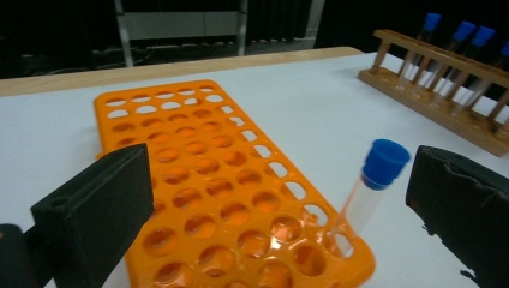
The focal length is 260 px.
Splitting the image down the middle, would the left piece hold less or more of the blue cap at (388, 157) than the right piece? Return JSON.
=> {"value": "less"}
Would it be wrong to say the part of the wooden rack at (475, 126) is in the right half of the picture? Return JSON.
=> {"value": "no"}
